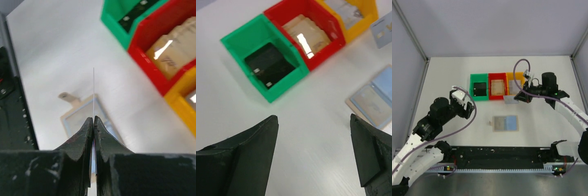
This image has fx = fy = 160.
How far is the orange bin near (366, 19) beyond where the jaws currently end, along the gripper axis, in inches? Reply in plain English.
It's 13.3 inches.
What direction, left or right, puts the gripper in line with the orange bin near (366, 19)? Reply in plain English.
Going by the photo, right.
